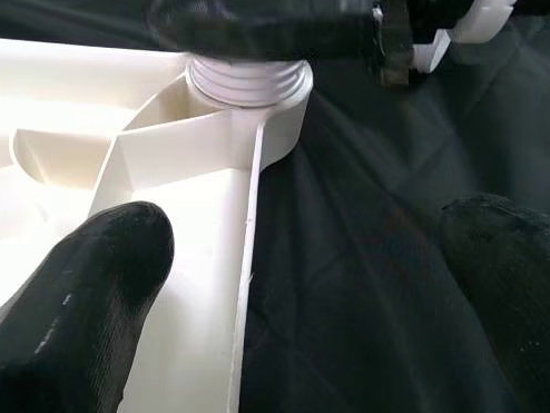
- depth of the point at (110,98)
(1) 36 cm
(2) 23 cm
- 2
- If I'm looking through this camera, how far away is the point at (419,218)?
(1) 45 cm
(2) 13 cm
(3) 24 cm
- 3
- What's the distance from my viewpoint to the point at (380,332)?
(1) 37 cm
(2) 126 cm
(3) 68 cm
(4) 20 cm
- 4
- Need the camera-distance difference: the point at (282,380) minus the point at (144,273).
(1) 10 cm
(2) 5 cm
(3) 22 cm
(4) 2 cm
- 1
- How far does the camera sit from the point at (277,330)?
(1) 12 cm
(2) 20 cm
- 2
- Roughly how far is the point at (144,273) from the point at (110,98) in the actual scene?
(1) 17 cm
(2) 35 cm
- 1
- At what distance from the camera does the point at (381,351) appear?
(1) 20 cm
(2) 11 cm
- 1
- How far is the point at (381,351) away from the point at (419,218)?
(1) 16 cm
(2) 8 cm
- 2
